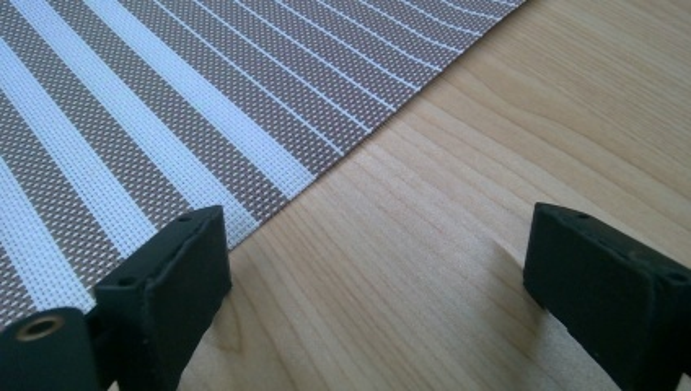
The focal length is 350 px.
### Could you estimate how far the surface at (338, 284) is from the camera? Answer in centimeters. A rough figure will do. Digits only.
12

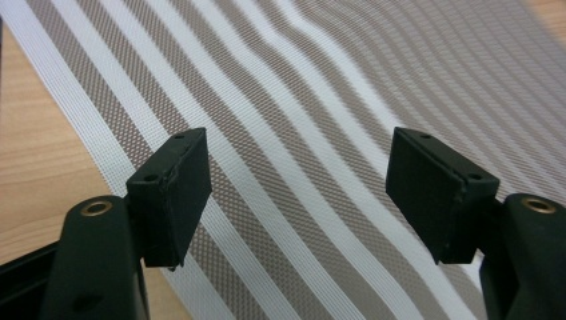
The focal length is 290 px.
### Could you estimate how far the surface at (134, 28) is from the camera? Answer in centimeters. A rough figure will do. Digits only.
20

